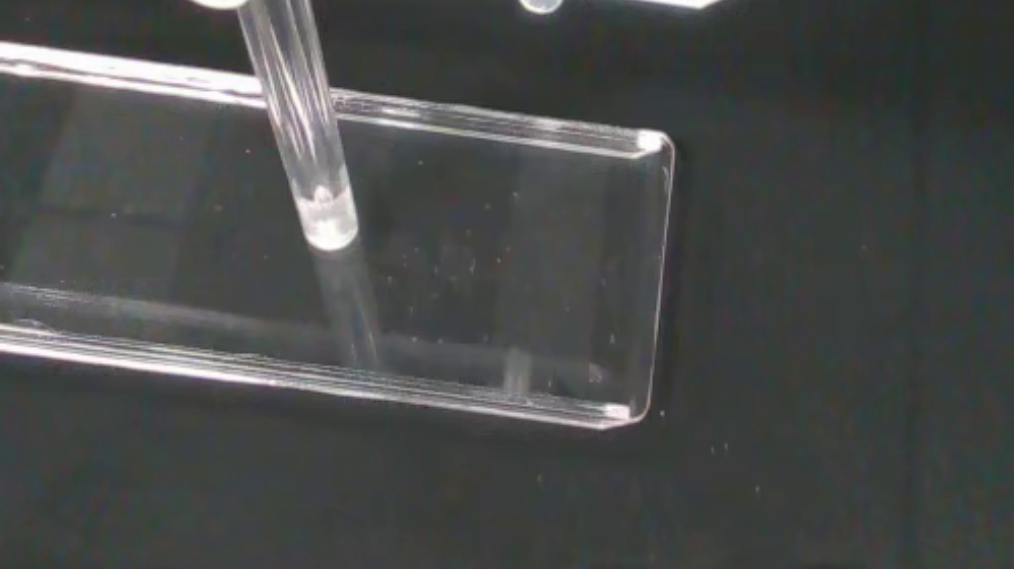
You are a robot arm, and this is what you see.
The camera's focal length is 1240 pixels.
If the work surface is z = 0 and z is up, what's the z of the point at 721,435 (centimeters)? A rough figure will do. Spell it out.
Zero centimetres
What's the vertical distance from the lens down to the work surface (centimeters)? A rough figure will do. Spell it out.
Thirty-three centimetres
